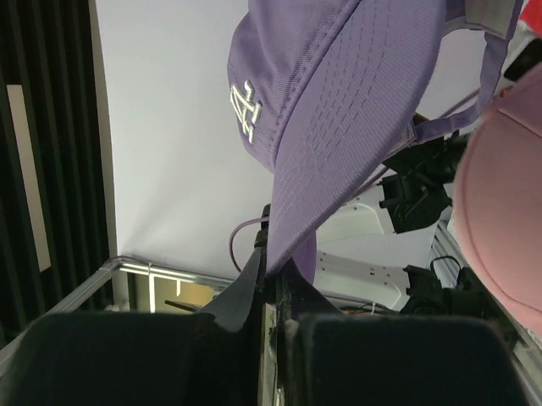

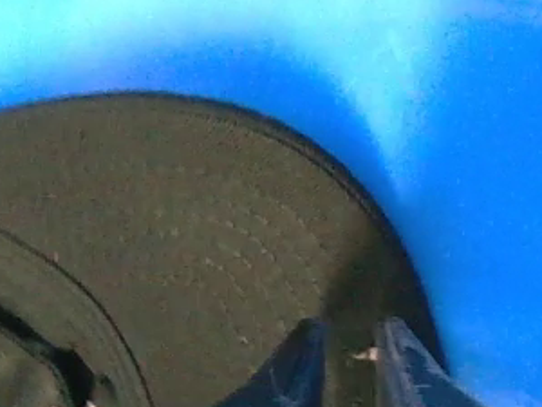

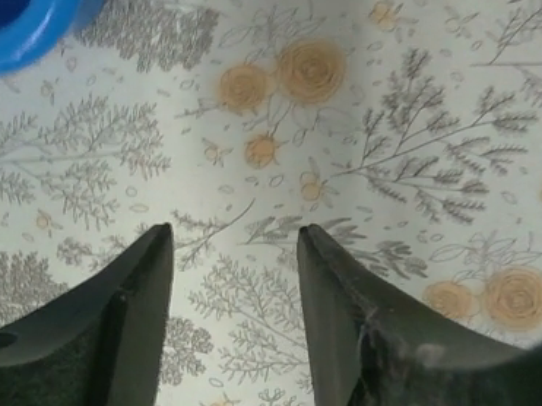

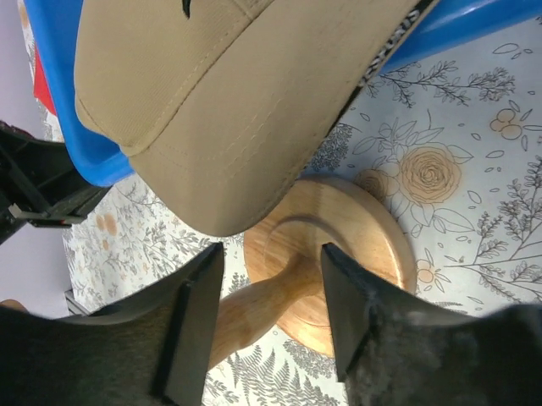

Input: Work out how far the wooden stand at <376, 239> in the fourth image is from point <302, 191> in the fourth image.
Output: ~6.8cm
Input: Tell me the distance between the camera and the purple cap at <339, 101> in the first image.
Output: ~9.4cm
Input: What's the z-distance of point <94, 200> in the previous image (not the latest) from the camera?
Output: ~35.3cm
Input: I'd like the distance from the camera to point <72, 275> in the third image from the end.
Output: ~18.2cm
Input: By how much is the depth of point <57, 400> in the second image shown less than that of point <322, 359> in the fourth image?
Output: 12.6cm
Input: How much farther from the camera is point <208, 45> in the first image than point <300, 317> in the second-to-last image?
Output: 44.0cm
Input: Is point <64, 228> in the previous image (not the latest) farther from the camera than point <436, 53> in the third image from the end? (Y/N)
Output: Y
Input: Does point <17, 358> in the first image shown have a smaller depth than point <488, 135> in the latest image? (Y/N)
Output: Y
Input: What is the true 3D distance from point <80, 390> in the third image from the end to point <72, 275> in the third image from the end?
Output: ~3.0cm
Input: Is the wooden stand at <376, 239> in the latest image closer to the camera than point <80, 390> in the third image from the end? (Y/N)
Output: N
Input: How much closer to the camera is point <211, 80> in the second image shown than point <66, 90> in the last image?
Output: 7.5cm
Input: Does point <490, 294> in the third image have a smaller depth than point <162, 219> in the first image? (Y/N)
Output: Y
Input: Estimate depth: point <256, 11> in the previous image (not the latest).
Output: ~33.0cm
